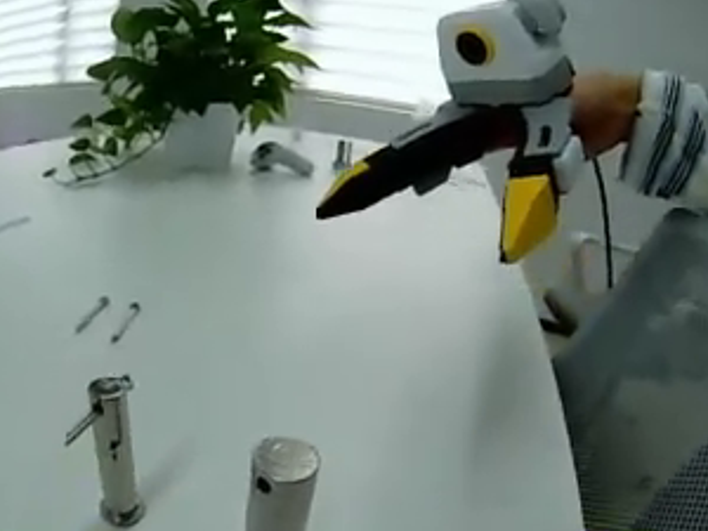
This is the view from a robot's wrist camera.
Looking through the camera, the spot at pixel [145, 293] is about 36 cm away.
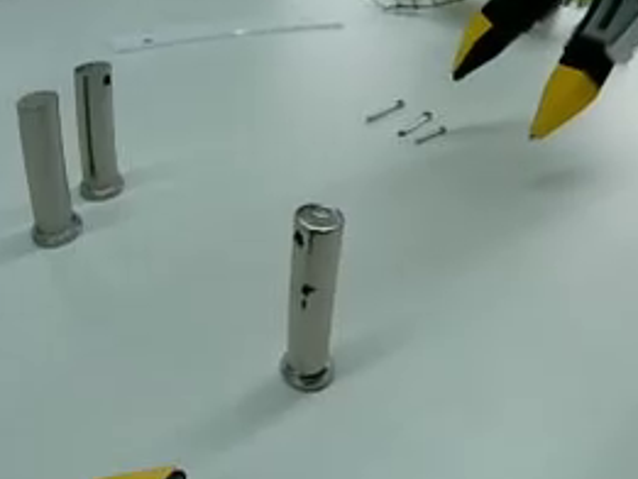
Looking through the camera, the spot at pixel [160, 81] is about 39 cm away.
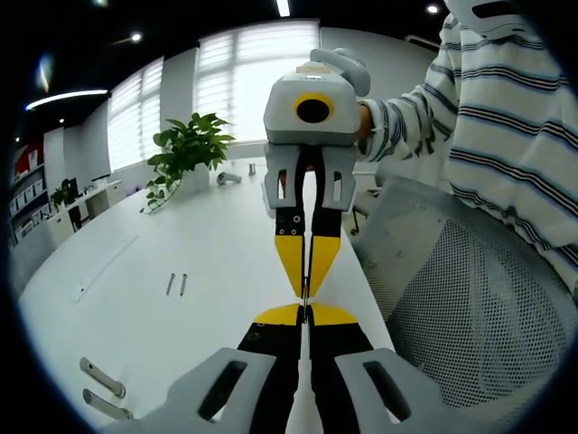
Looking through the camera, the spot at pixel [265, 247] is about 37 cm away.
